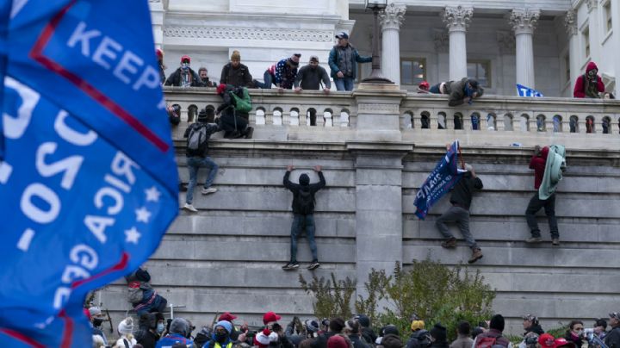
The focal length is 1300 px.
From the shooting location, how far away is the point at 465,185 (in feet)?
83.7

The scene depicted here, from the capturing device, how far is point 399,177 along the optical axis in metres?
25.8

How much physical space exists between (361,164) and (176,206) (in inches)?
737

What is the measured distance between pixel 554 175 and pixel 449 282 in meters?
3.63

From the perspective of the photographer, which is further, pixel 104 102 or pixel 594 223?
pixel 594 223

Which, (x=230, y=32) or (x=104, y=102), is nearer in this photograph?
(x=104, y=102)

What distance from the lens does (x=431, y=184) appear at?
25.4 m

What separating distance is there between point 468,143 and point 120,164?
19744 millimetres

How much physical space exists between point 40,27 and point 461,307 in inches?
620

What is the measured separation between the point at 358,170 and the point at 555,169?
390 centimetres

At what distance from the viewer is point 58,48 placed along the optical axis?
22.6 feet

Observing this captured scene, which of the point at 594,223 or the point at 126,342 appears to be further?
the point at 594,223

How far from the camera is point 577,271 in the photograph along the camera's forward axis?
84.1ft

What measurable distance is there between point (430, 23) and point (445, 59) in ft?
6.90

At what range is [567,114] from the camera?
26.9m

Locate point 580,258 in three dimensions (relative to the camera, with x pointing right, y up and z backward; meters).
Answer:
(5.36, -1.68, -25.70)

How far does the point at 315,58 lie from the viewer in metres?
27.5

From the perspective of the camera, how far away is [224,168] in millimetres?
25516

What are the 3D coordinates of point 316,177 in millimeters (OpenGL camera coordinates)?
(127, -76, -25609)

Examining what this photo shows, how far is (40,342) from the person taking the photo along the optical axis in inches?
263

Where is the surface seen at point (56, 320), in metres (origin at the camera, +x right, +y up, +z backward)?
(-1.28, -0.74, -6.58)

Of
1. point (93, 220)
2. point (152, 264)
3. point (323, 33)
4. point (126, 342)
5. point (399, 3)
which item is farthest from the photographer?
point (399, 3)

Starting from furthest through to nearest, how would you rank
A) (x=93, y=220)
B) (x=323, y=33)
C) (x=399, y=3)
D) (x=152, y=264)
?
(x=399, y=3), (x=323, y=33), (x=152, y=264), (x=93, y=220)
